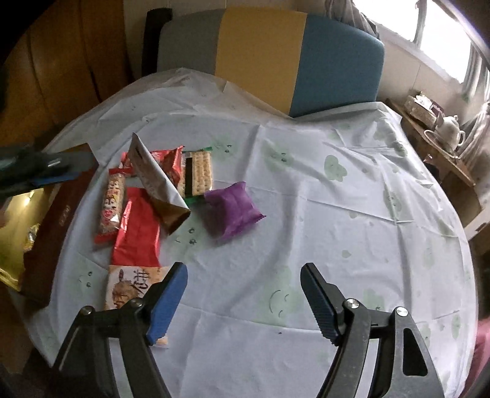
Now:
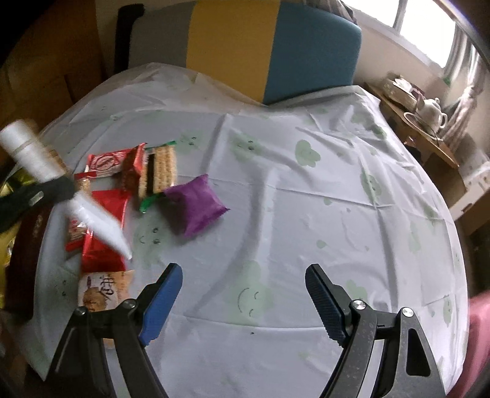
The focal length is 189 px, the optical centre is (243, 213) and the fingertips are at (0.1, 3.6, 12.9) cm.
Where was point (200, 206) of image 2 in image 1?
[239, 211]
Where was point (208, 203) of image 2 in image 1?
[246, 208]
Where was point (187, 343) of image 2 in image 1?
[216, 341]
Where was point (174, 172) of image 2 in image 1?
[212, 177]
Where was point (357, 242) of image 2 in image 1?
[378, 254]
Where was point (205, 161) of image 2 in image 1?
[242, 169]
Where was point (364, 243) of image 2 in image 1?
[384, 256]
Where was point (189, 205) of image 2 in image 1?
[229, 209]
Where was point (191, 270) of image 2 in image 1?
[225, 271]
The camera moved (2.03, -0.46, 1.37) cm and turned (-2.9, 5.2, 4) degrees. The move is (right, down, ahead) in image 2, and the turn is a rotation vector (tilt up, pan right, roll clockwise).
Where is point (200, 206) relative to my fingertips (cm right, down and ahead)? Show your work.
Match in image 1: (239, 211)
Lens distortion: small
With the camera's turn undone = (239, 211) rotated by (2.9, -5.2, -4) degrees = (221, 202)
Shift in x = 221 - 200 = 21 px
Pixels from centre = 221 - 243 = -22 px
Depth = (focal length * move right - pixels from centre * move ahead) / shift = (189 * 2.03 - (-22) * 1.37) / 21 = (383.67 - (-30.14)) / 21 = 413.81 / 21 = 19.7 cm
Right of the camera = (x - centre x) * depth / focal length = (200 - 243) * 19.7 / 189 = -4.5 cm
Down from the camera = (y - centre y) * depth / focal length = (206 - 213) * 19.7 / 189 = -0.7 cm
From the fingertips = (right, down, depth) - fingertips = (-4.5, -0.7, 19.7) - (0.1, 3.6, 12.9) = (-4.6, -4.3, 6.8) cm
Is that point where the fingertips would close? no
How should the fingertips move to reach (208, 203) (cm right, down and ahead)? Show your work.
Match in image 1: (246, 208)
Lens distortion: small
With the camera's turn undone = (246, 208) rotated by (2.9, -5.2, -4) degrees = (228, 199)
Shift in x = 228 - 208 = 20 px
Pixels from centre = 228 - 243 = -15 px
Depth = (focal length * move right - pixels from centre * move ahead) / shift = (189 * 2.03 - (-15) * 1.37) / 20 = (383.67 - (-20.55)) / 20 = 404.22 / 20 = 20.2 cm
Right of the camera = (x - centre x) * depth / focal length = (208 - 243) * 20.2 / 189 = -3.7 cm
Down from the camera = (y - centre y) * depth / focal length = (203 - 213) * 20.2 / 189 = -1.1 cm
From the fingertips = (right, down, depth) - fingertips = (-3.7, -1.1, 20.2) - (0.1, 3.6, 12.9) = (-3.8, -4.7, 7.3) cm
Is that point where the fingertips would close? no
